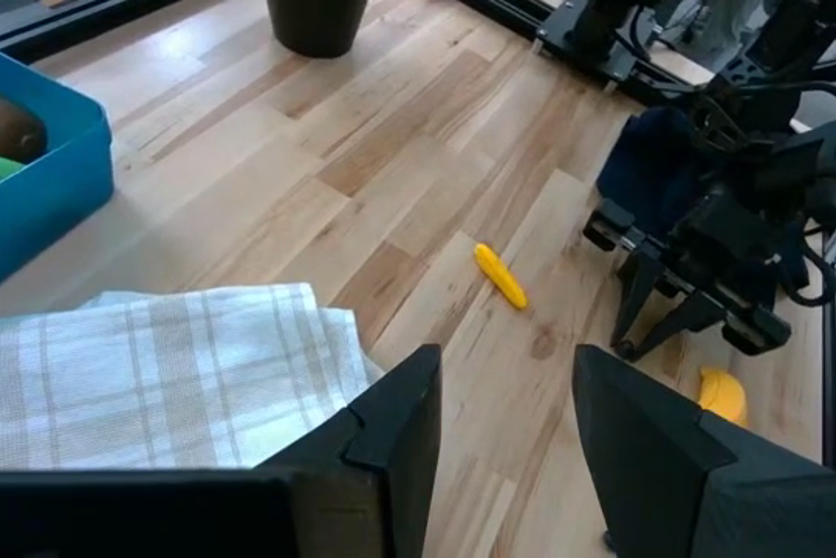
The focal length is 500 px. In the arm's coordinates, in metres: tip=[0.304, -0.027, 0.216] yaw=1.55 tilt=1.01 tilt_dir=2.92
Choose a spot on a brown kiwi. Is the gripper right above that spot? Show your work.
Brown kiwi: at (8, 129)
Spot straight below the gripper: (374, 542)
Gap right in the image ≈ -0.268 m
Gap up in the image ≈ 0.222 m
Image right, in the arm's axes = (cos(yaw), sin(yaw)) = (cos(1.55), sin(1.55)) = (0.021, 1.000)
Image up, in the arm's axes = (-sin(yaw), cos(yaw)) = (-1.000, 0.021)
Move = gap right × image right + gap up × image up = -0.268 × (0.021, 1.000) + 0.222 × (-1.000, 0.021) = (-0.228, -0.263) m
Target = tip + move = (0.304, -0.027) + (-0.228, -0.263) = (0.076, -0.290) m
Length of the move = √((-0.228)² + (-0.263)²) = 0.348 m
Lined up (within 0.02 m)? 0.348 ≥ 0.02, so no
